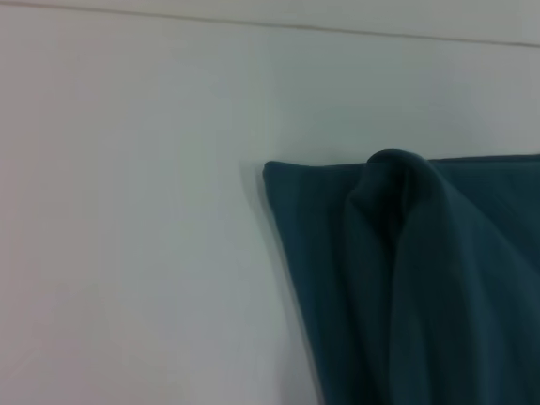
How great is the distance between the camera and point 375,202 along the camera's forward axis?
0.25 metres

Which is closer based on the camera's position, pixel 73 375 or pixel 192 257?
pixel 73 375

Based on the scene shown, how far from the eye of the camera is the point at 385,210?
0.25 metres

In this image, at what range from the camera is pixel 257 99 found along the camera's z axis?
0.27m

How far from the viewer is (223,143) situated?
0.838ft

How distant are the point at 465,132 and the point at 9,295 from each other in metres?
0.23

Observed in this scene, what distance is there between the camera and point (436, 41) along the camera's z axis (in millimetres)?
335

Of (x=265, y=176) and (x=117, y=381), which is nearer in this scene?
(x=117, y=381)

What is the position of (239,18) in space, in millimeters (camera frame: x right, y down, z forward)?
(-15, -95, 298)

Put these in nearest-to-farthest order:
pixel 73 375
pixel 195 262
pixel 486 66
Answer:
pixel 73 375 < pixel 195 262 < pixel 486 66

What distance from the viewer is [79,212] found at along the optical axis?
0.720 ft

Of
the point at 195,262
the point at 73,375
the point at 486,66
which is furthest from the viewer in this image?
the point at 486,66

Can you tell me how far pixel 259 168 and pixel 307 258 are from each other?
47 millimetres

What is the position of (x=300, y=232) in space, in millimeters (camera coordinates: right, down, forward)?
(13, 13, 241)

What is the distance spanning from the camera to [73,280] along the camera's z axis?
20.6 cm

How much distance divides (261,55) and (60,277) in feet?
0.49

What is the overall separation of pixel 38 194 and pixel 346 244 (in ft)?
0.41

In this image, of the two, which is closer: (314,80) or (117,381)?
(117,381)

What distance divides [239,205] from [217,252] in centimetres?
2.4

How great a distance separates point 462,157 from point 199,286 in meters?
0.16

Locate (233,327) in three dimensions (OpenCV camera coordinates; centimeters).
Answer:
(-1.4, 4.7, 21.4)

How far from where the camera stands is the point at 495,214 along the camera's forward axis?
0.906 ft

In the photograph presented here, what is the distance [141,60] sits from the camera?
26.5cm
